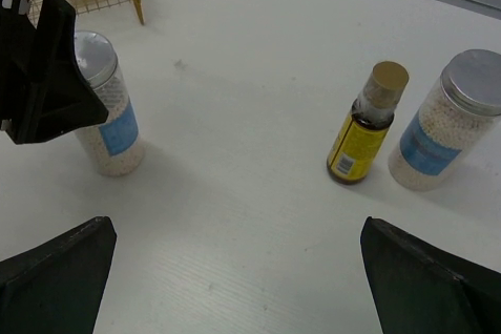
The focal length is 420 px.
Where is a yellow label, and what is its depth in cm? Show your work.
Position in the image: (356, 147)
Edge pixels: (336, 140), (373, 158)
Size in pixels = √((373 - 336)² + (158 - 140)²) = 41 px
Real size ≈ 3.7 cm
Depth = focal length · real size / size in pixels = 420 · 3.7 / 41 = 37.9 cm
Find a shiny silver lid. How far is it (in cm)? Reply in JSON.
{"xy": [482, 82], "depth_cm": 30.8}
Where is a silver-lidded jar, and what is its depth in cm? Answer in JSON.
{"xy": [113, 145], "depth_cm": 39.4}
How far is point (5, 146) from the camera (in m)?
0.46
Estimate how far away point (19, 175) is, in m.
0.44
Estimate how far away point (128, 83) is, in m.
0.50
